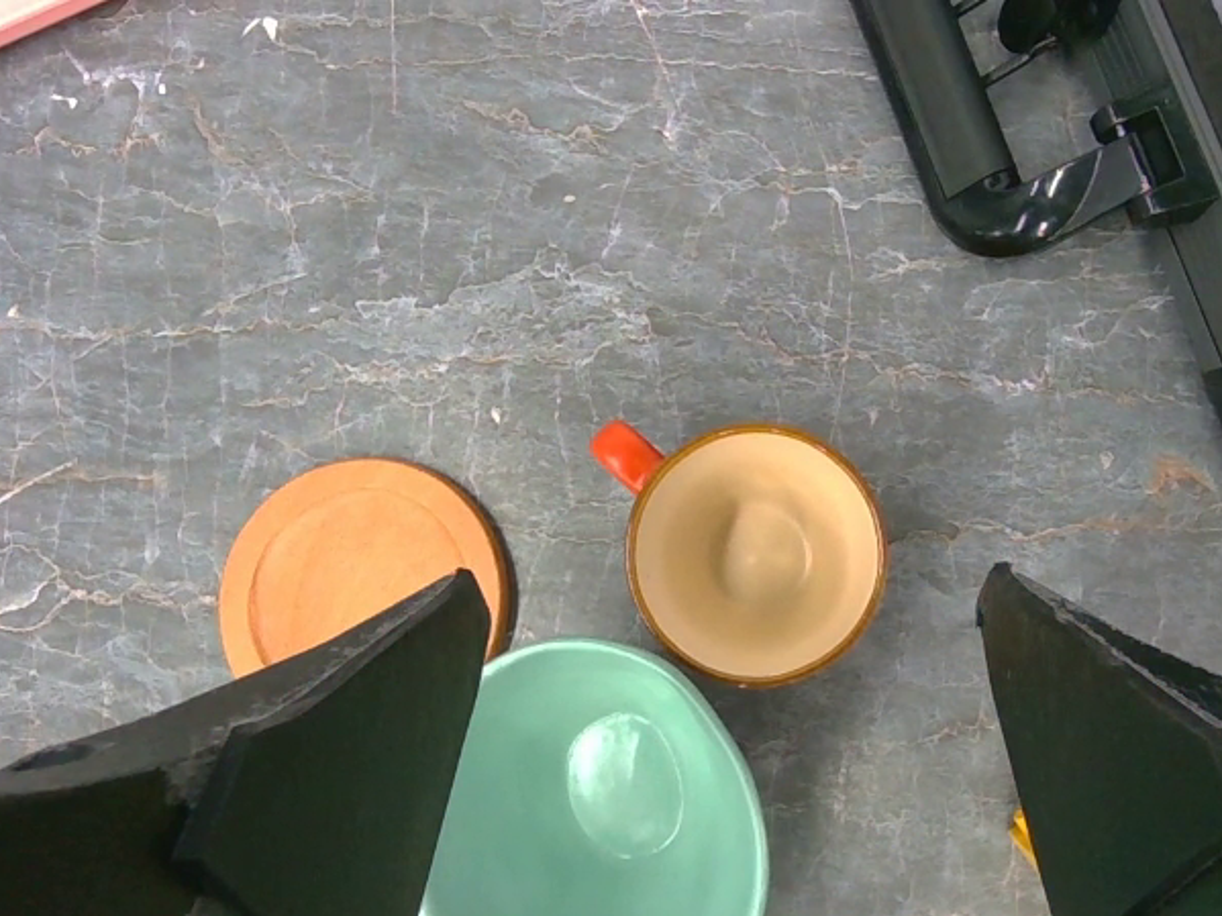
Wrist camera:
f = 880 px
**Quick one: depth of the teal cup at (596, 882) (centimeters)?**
25.4 cm.

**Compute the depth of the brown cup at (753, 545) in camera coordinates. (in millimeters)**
218 mm.

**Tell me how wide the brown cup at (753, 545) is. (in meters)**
0.063 m.

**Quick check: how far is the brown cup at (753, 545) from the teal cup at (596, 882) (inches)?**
4.5 in.

